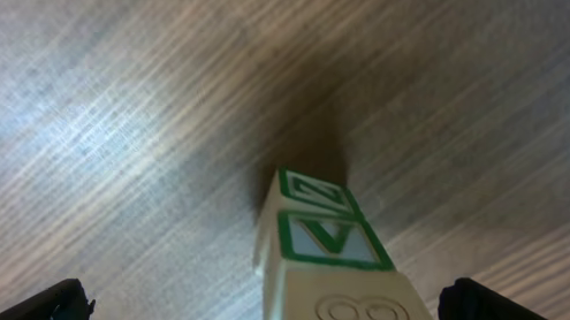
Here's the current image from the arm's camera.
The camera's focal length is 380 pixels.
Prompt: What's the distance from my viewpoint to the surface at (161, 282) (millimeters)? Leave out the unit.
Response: 162

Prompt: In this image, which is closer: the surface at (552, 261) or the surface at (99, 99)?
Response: surface at (99, 99)

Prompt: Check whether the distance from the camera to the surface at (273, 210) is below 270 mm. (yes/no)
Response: Yes

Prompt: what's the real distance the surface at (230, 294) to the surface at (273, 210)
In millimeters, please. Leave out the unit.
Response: 65

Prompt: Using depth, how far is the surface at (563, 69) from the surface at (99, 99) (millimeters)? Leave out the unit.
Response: 173

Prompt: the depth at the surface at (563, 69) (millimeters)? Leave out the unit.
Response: 142

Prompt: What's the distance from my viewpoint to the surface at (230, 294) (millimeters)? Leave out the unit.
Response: 165

